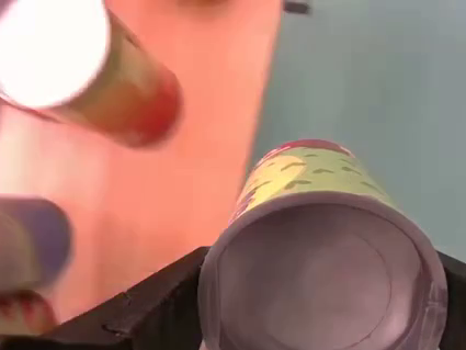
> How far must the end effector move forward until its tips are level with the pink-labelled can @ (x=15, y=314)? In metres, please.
0.092 m along the approach axis.
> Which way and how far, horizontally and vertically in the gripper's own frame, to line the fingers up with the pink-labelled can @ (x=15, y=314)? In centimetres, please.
Go 18.4 cm left and 9.2 cm down.
